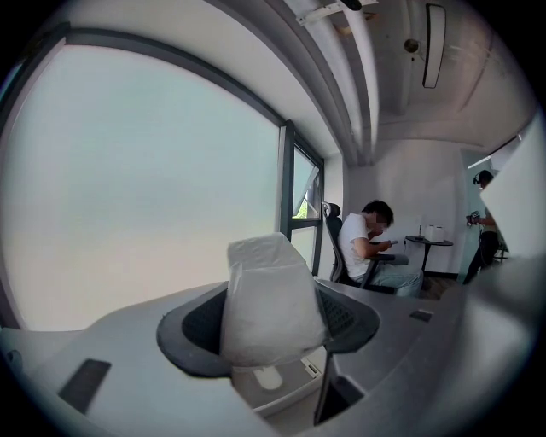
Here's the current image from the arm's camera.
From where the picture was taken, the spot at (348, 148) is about 159 cm away.
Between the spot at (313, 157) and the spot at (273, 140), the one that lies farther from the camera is the spot at (313, 157).
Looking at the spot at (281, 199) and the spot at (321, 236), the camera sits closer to the spot at (281, 199).
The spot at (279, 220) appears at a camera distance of 99 cm.
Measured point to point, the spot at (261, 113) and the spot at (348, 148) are 147 cm apart.
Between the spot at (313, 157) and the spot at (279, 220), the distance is 95 cm.
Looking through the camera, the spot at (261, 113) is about 79 cm away.
